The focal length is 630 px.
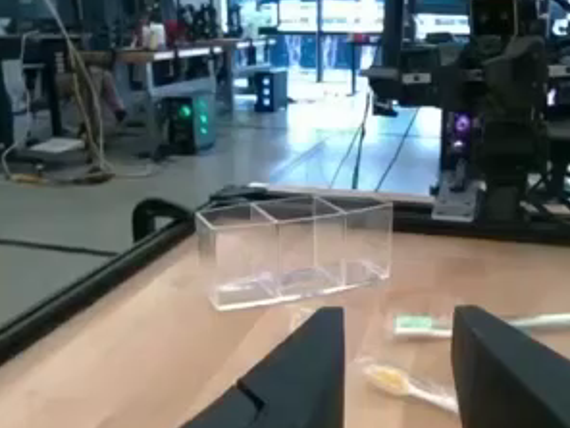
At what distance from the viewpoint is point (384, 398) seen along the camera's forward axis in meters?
0.428

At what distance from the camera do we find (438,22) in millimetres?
1223

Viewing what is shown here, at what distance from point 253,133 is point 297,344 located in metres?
5.637

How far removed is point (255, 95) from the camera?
6168 mm

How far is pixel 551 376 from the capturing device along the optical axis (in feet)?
0.244

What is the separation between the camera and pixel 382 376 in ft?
1.429

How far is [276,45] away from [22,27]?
219.3 cm

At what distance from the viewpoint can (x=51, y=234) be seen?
348.5 centimetres

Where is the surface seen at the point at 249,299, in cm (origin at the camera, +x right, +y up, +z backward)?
(-3.2, -8.0, -58.7)

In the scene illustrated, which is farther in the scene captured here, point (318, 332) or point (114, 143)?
point (114, 143)

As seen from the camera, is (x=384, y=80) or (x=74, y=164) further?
(x=74, y=164)

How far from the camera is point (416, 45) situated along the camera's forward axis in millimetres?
625

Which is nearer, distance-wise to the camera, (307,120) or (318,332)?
(318,332)

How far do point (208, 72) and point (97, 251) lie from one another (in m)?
2.919

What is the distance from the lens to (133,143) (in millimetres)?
5566

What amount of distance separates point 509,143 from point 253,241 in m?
0.330

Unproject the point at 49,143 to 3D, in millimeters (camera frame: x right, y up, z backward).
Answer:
(-1829, 549, -5029)
